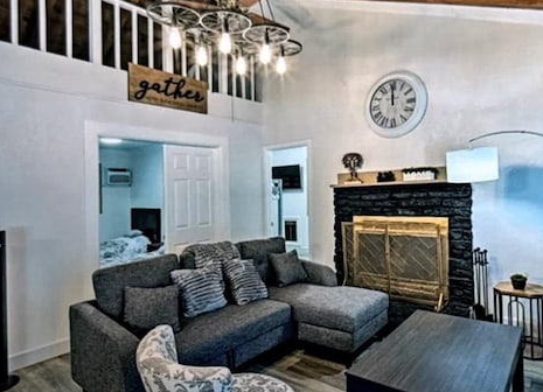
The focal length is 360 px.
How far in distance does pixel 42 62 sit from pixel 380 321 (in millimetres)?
3610

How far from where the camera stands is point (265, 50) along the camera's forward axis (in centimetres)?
276

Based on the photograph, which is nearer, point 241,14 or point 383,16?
point 241,14

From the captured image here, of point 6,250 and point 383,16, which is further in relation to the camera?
point 383,16

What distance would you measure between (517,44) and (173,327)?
3.70 m

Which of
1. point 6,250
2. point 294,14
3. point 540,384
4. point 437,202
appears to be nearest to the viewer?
point 540,384

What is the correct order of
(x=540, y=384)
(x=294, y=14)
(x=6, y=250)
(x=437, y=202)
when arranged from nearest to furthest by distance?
(x=540, y=384), (x=6, y=250), (x=437, y=202), (x=294, y=14)

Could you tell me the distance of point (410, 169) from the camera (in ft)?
12.0

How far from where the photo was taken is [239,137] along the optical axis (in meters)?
4.91

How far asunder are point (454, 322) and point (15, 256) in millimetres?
3338

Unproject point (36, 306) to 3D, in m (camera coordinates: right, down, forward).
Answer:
(-1.91, 0.90, 3.09)

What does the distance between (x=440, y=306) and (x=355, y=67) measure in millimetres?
2810

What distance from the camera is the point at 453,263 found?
3.42m

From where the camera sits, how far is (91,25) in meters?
3.40

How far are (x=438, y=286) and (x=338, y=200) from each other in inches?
57.3

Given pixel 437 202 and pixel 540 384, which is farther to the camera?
pixel 437 202

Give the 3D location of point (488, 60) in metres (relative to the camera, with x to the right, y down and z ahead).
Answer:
(2.08, -1.30, 3.22)

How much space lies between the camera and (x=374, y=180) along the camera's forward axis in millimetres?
4005

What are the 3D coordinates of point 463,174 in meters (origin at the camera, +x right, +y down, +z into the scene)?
(1.65, -0.19, 2.94)

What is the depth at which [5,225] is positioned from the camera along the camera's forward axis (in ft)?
9.61

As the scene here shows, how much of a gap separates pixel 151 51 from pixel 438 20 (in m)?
3.07

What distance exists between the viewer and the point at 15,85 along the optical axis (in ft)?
9.77

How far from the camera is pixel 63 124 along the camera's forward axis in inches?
128
